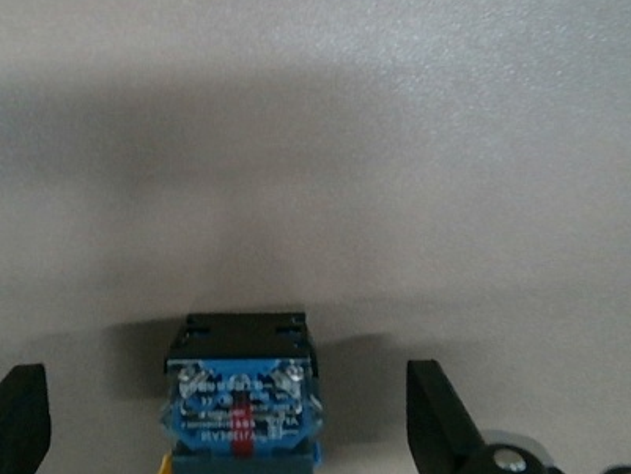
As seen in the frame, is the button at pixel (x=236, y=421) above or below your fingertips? Below
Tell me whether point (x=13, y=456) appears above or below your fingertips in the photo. Below
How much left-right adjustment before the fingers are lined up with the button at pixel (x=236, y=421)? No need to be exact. Right 4 millimeters
